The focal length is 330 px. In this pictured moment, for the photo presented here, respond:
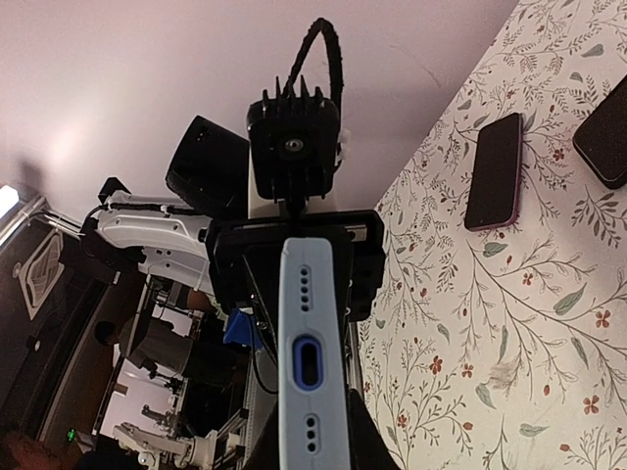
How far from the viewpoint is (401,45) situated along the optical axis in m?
0.497

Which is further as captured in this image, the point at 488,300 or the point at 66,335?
the point at 66,335

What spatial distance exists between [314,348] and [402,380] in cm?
35.1

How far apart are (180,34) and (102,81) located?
0.613 feet

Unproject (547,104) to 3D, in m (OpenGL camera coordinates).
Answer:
(0.256, 0.143, -0.289)

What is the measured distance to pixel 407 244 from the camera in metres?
0.467

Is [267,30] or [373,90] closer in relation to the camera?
[267,30]

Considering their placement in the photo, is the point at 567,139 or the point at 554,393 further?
the point at 567,139

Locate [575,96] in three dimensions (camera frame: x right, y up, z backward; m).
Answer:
(0.268, 0.141, -0.251)

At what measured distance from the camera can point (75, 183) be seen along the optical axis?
639 millimetres

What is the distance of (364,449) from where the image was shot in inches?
2.42

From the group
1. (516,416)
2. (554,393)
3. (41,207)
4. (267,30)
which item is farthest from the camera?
(41,207)

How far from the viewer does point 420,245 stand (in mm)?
436

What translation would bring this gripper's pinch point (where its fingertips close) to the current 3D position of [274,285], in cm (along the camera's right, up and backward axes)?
(-2.0, 2.9, -5.7)

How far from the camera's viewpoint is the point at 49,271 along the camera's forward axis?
2.927 meters

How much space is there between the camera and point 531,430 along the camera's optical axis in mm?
189

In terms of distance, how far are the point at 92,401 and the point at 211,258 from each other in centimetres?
461.4

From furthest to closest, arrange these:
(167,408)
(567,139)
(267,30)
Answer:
(167,408)
(267,30)
(567,139)

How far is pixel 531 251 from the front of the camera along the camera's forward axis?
0.263 m

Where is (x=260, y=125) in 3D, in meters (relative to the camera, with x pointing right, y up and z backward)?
(-0.021, 0.040, -0.120)

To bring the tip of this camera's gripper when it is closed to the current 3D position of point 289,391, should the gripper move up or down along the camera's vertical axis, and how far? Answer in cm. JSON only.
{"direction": "up", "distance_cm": 2.5}

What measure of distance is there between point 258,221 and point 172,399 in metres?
3.776

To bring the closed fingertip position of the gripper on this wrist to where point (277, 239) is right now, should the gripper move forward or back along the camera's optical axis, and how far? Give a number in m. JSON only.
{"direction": "forward", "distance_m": 0.076}

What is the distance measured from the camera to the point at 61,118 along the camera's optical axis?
0.541 metres

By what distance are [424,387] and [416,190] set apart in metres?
0.295

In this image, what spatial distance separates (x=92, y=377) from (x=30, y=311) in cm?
147.0

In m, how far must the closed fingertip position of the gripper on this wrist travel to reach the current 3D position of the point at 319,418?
0.048
